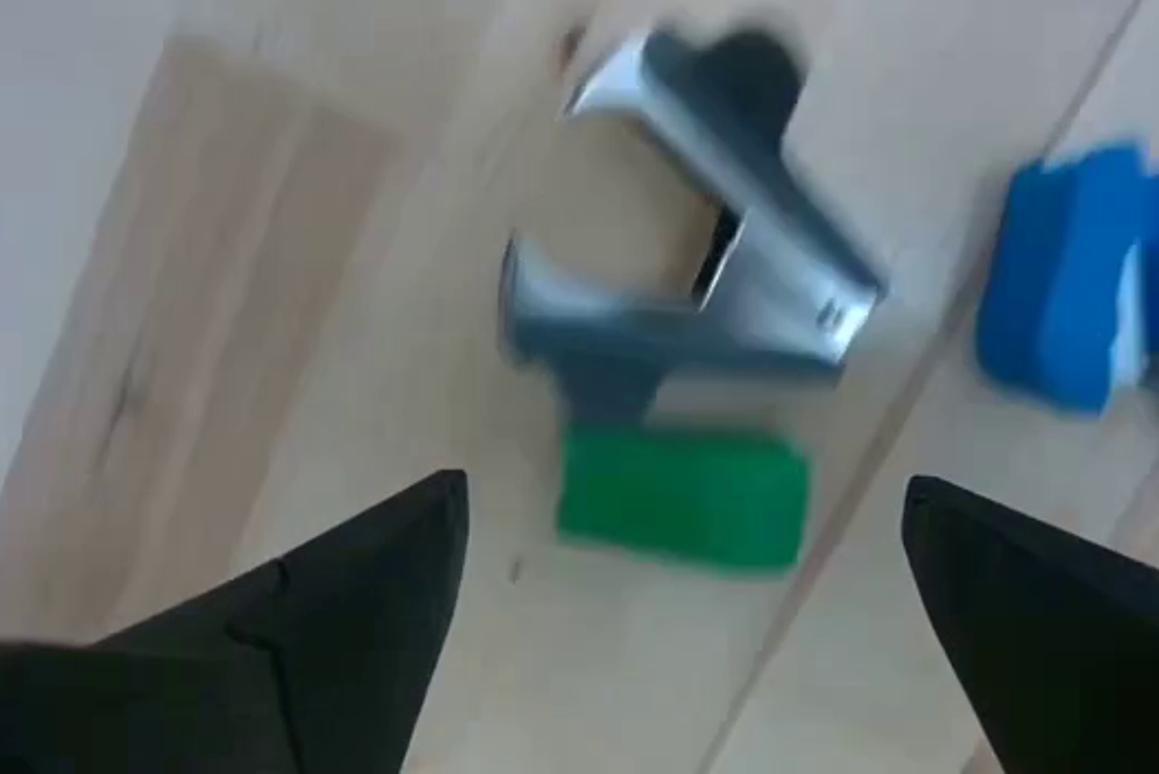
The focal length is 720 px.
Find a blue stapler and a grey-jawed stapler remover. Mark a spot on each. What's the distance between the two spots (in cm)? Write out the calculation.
Blue stapler: at (1089, 309), depth ~ 10.2 cm
Grey-jawed stapler remover: at (770, 318), depth ~ 10.5 cm
Gap in the image plane ~ 4.6 cm
Depth gap = 10.5 - 10.2 = 0.3 cm
Total distance = sqrt(gap in the image plane**2 + depth gap**2) = sqrt(4.6**2 + 0.3**2) = 4.6 cm
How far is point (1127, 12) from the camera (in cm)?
11.1
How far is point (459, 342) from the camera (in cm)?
11.8
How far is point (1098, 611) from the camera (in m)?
0.068
